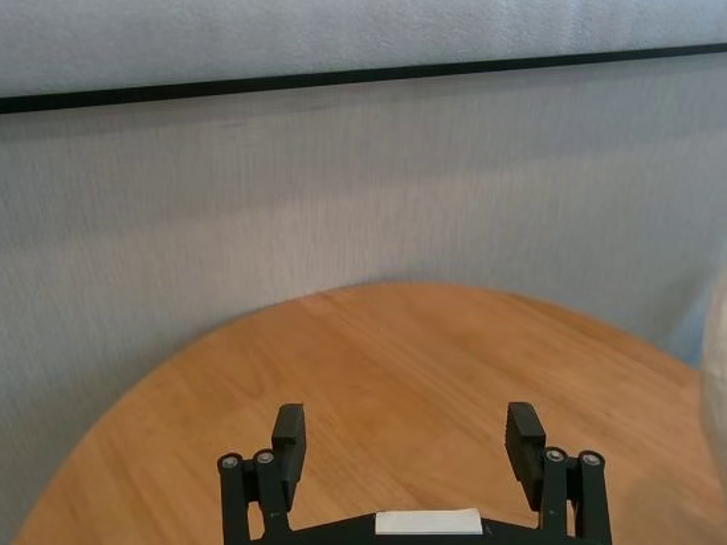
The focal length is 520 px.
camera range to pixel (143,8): 38 centimeters
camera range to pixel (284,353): 51 centimeters
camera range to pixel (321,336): 54 centimeters
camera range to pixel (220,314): 56 centimeters
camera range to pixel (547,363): 50 centimeters
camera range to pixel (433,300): 59 centimeters
